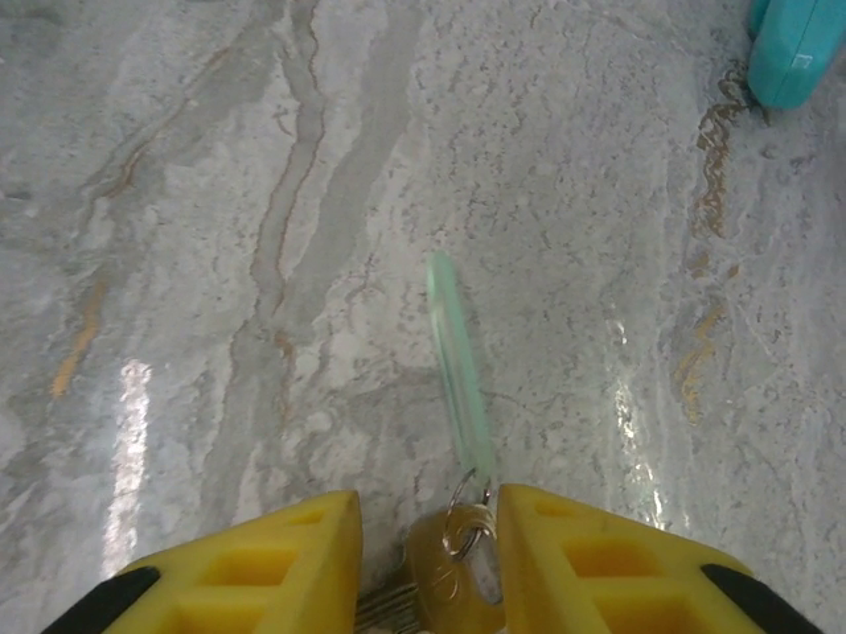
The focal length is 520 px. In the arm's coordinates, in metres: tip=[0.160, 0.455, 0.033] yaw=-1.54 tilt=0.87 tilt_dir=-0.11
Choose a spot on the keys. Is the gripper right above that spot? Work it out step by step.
Keys: pixel (456, 568)
Going straight down, the gripper lands at: (421, 516)
Error right in the image ≈ 0.007 m
Error up in the image ≈ -0.010 m
Image right, in the arm's axes = (cos(yaw), sin(yaw)) = (cos(-1.54), sin(-1.54)) = (0.031, -1.000)
Image up, in the arm's axes = (-sin(yaw), cos(yaw)) = (1.000, 0.031)
Move = error right × image right + error up × image up = 0.007 × (0.031, -1.000) + (-0.010) × (1.000, 0.031) = (-0.010, -0.007) m
Target = tip + move = (0.160, 0.455) + (-0.010, -0.007) = (0.150, 0.448) m
Distance to move = √((-0.010)² + (-0.007)²) = 0.012 m
Lined up (within 0.02 m)? 0.012 < 0.02, so yes
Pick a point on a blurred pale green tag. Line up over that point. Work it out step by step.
Blurred pale green tag: pixel (456, 370)
Going straight down, the gripper lands at: (421, 516)
Error right in the image ≈ 0.008 m
Error up in the image ≈ 0.031 m
Image right, in the arm's axes = (cos(yaw), sin(yaw)) = (cos(-1.54), sin(-1.54)) = (0.031, -1.000)
Image up, in the arm's axes = (-sin(yaw), cos(yaw)) = (1.000, 0.031)
Move = error right × image right + error up × image up = 0.008 × (0.031, -1.000) + 0.031 × (1.000, 0.031) = (0.031, -0.007) m
Target = tip + move = (0.160, 0.455) + (0.031, -0.007) = (0.191, 0.448) m
Distance to move = √(0.031² + (-0.007)²) = 0.032 m
Lined up already (within 0.02 m)? 0.032 ≥ 0.02, so no
